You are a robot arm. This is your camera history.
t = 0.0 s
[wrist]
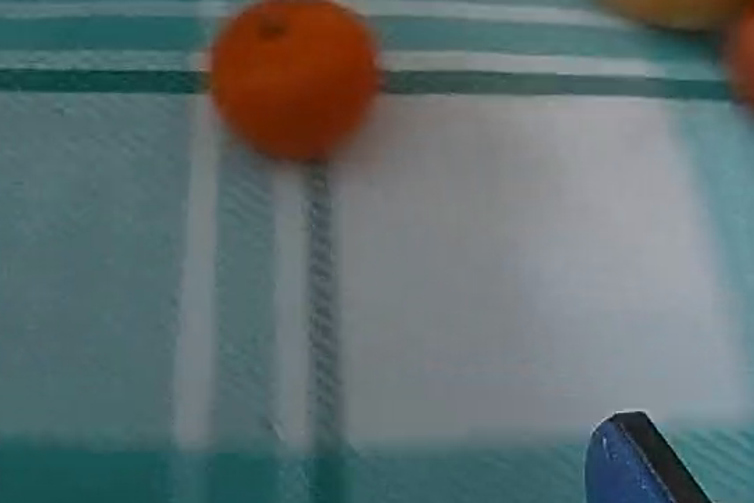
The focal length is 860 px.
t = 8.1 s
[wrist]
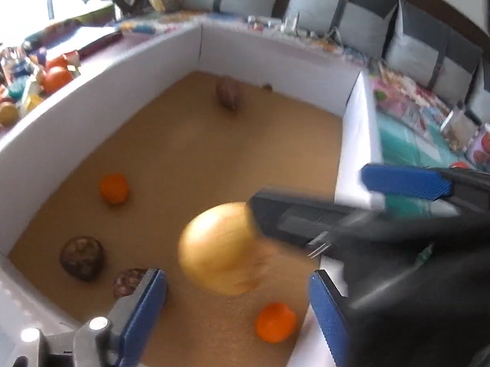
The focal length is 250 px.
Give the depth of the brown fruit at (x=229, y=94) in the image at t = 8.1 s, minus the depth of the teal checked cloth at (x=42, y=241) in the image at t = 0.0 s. 7.1 inches
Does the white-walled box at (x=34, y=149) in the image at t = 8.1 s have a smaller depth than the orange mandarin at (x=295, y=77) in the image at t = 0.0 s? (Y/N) N
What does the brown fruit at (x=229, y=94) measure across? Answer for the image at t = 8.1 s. Roughly 1.5 inches
